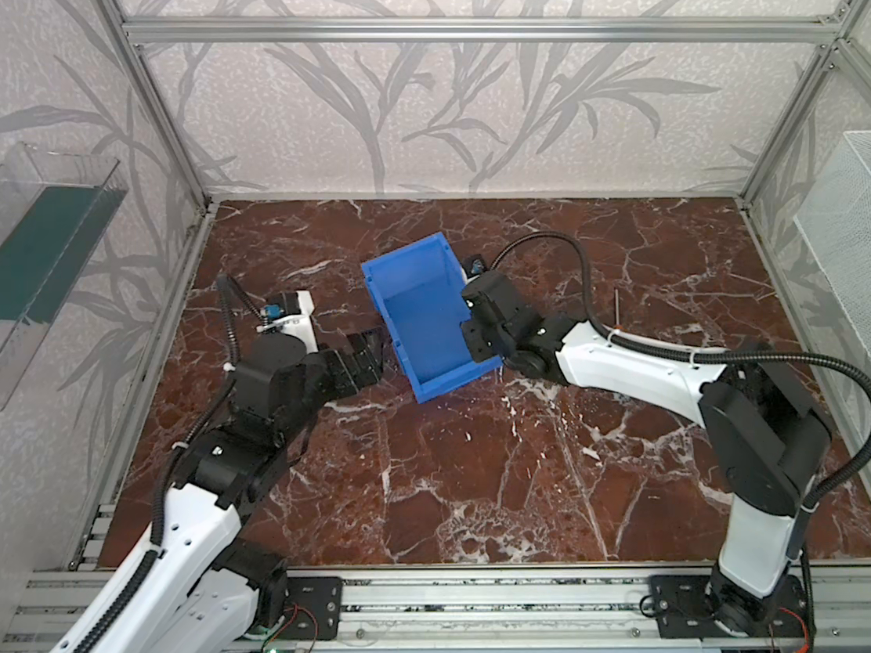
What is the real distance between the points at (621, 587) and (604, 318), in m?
0.428
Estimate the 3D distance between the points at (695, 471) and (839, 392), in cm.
34.7
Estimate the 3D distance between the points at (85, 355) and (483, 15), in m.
0.844
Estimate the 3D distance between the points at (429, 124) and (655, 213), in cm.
51.0
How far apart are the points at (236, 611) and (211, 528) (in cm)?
17.6
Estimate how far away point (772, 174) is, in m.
1.191
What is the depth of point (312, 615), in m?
0.742
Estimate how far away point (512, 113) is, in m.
1.126
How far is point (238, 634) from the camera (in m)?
0.619
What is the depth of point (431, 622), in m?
0.744
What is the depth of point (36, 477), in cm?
79.4
